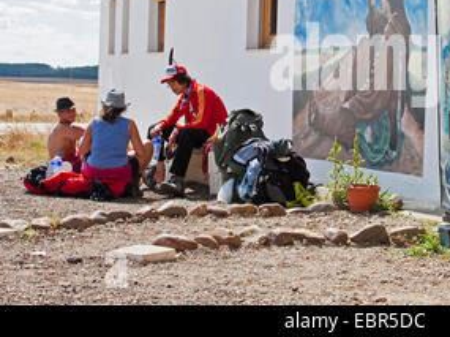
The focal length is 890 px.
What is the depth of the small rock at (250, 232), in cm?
649.2
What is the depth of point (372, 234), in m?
6.285
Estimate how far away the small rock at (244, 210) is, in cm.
775.0
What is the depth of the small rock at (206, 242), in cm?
600.8
